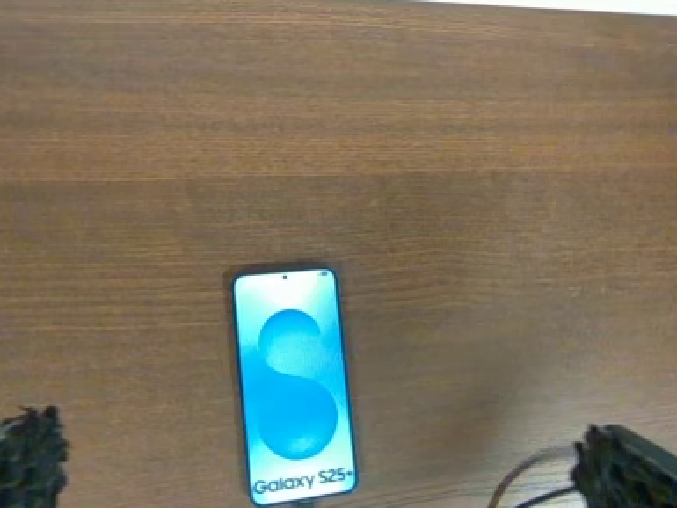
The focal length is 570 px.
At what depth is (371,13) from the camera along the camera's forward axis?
46.4cm

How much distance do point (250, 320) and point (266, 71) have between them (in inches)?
7.50

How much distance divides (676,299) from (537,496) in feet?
0.688

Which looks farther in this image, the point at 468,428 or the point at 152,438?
the point at 468,428

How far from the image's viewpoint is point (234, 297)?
15.80 inches

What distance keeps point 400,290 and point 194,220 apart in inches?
6.35

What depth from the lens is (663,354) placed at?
19.01 inches

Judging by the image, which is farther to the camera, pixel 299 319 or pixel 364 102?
pixel 364 102

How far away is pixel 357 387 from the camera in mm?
418

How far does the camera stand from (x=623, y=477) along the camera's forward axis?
0.081 metres

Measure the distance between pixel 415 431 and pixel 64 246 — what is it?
28.2cm

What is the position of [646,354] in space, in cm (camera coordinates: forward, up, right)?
(47.9, -8.4, 25.8)

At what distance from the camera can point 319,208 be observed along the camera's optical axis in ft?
1.415

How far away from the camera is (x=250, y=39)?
437 mm

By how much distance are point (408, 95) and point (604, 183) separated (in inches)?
7.38

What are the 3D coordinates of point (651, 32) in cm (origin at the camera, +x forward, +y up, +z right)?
(52.9, 20.6, 29.1)

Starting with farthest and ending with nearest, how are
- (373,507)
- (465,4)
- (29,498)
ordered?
(465,4) > (373,507) > (29,498)

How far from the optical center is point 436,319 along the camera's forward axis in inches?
17.34

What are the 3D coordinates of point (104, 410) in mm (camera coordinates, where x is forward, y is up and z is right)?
(378, -104, -156)

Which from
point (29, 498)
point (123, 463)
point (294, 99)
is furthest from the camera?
point (294, 99)

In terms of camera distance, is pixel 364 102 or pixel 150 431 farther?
pixel 364 102

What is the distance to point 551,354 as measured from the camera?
459mm

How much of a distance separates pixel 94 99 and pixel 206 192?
103 mm
